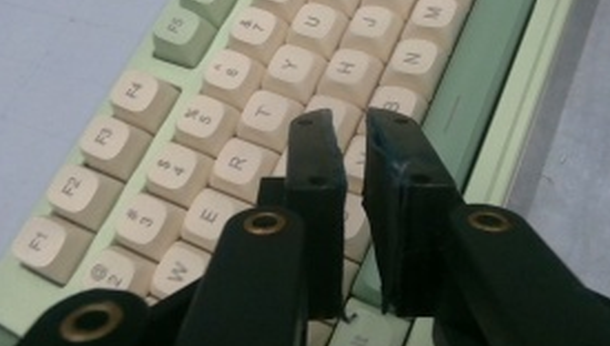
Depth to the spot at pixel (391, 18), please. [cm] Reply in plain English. From where the picture was taken, the spot at pixel (391, 18) is about 16.0 cm away.
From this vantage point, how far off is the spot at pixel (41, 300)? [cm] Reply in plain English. Seen from the camera, the spot at pixel (41, 300) lies at a depth of 15.2 cm.
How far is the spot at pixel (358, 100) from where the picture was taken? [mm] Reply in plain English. The spot at pixel (358, 100) lies at roughly 153 mm from the camera.
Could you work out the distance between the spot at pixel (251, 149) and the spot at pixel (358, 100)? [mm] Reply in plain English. Measured point to point, the spot at pixel (251, 149) and the spot at pixel (358, 100) are 37 mm apart.
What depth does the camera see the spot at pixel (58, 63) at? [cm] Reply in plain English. In this image, the depth of the spot at pixel (58, 63) is roughly 24.1 cm.
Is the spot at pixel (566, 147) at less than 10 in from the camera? yes
